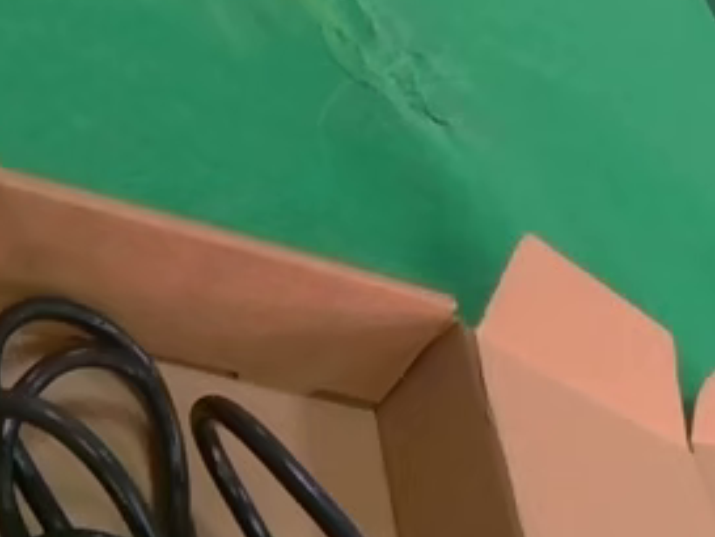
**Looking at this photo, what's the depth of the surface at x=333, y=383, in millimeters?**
351 mm

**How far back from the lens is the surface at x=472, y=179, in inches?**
18.8 in

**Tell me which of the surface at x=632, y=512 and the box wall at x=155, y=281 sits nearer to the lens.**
The box wall at x=155, y=281

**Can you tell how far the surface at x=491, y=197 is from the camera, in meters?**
0.479 m

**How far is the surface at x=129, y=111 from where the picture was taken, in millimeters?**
388 mm

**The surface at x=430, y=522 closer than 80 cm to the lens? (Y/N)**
Y

